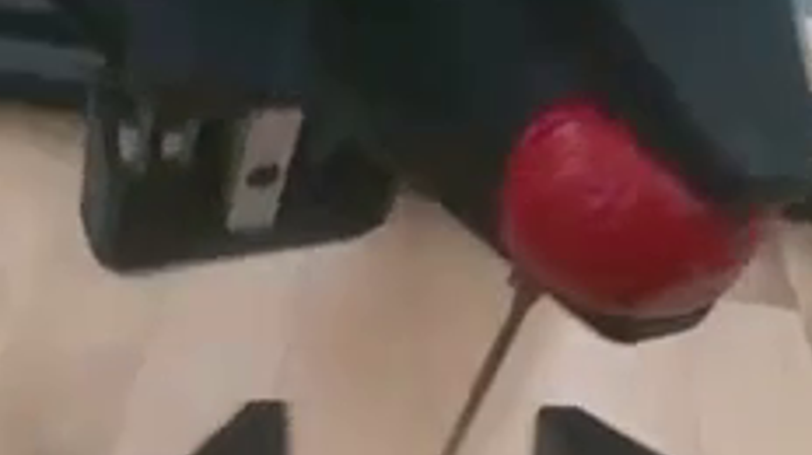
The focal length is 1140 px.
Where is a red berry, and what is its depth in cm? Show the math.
Position in the image: (617, 236)
Endpoints: (511, 157), (717, 297)
Size in pixels = sqrt((717 - 511)^2 + (297 - 157)^2) = 249 px
Real size: about 2.2 cm
Distance = focal length * real size / size in pixels = 1140 * 2.2 / 249 = 10.1 cm
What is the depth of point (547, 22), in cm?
10.5
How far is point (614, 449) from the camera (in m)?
0.096
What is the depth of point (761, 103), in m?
0.096
